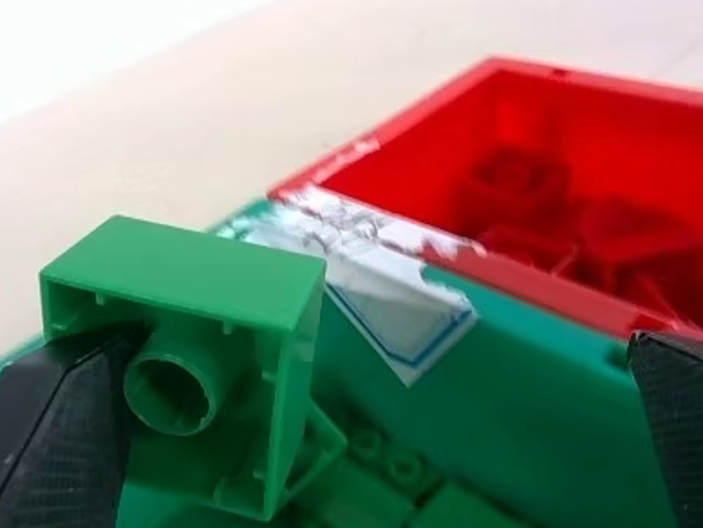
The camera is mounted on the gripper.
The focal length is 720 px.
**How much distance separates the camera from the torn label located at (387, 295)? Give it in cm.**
Along the camera's viewing axis, the torn label located at (387, 295) is 17.5cm out.

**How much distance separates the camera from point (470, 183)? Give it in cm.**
Along the camera's viewing axis, point (470, 183) is 25.8cm out.

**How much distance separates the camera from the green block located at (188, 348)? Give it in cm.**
Along the camera's viewing axis, the green block located at (188, 348) is 9.2cm out.

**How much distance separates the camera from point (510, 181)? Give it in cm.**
Along the camera's viewing axis, point (510, 181) is 26.1cm out.

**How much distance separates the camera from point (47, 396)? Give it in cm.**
Along the camera's viewing axis, point (47, 396) is 7.0cm out.

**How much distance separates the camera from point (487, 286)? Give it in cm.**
Along the camera's viewing axis, point (487, 286) is 16.8cm out.

